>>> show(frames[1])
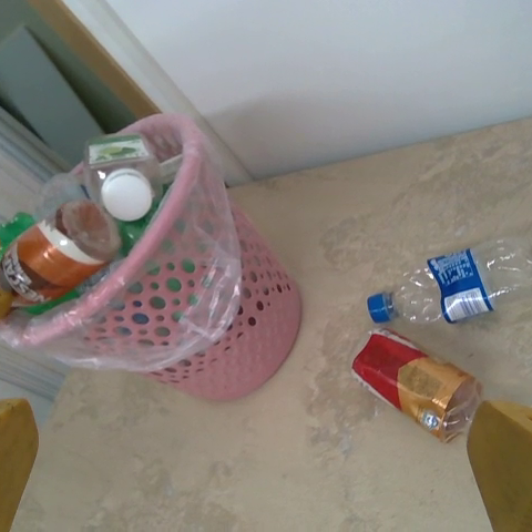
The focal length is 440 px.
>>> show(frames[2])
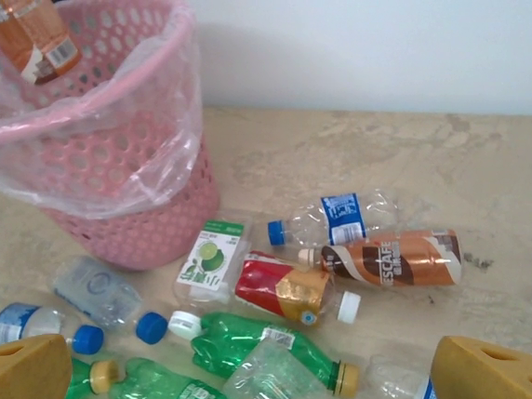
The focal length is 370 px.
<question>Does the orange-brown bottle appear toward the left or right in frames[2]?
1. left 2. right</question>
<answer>2. right</answer>
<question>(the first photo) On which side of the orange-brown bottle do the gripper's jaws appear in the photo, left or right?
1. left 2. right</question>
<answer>2. right</answer>
